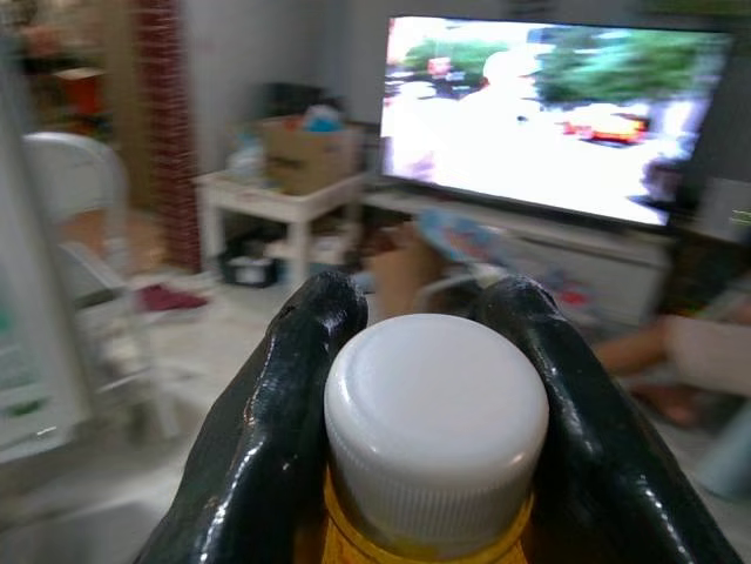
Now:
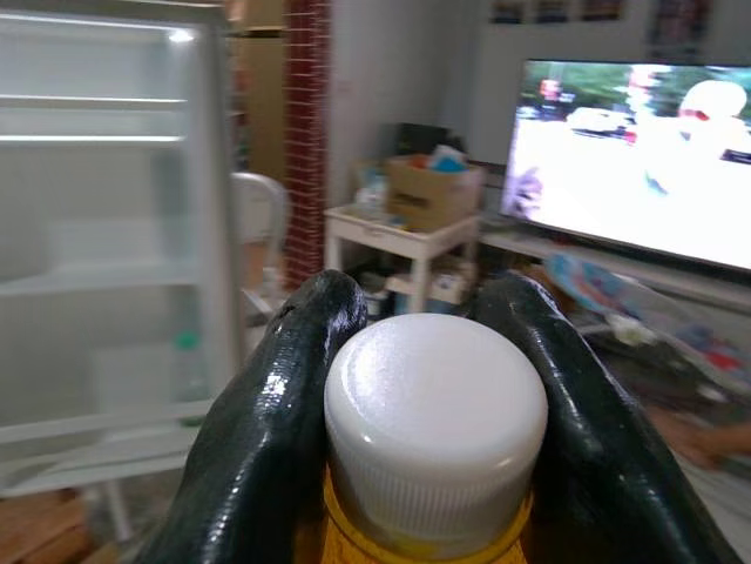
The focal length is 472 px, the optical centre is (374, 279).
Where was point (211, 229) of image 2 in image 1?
[6, 200]
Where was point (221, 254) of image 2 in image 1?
[25, 227]
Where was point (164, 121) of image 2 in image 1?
out of view
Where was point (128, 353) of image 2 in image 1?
out of view
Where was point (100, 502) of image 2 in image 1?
out of view
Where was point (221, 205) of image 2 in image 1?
[17, 171]
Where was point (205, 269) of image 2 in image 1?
[6, 245]
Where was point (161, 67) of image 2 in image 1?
out of view
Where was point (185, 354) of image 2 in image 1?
[4, 340]
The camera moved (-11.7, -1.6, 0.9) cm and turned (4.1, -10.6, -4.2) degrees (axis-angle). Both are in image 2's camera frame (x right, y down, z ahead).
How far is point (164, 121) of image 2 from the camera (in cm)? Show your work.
In image 1: out of view, so can't triangulate
Estimated depth ≈ 62.9 cm
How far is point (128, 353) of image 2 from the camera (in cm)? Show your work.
In image 1: out of view, so can't triangulate
Estimated depth ≈ 81.7 cm
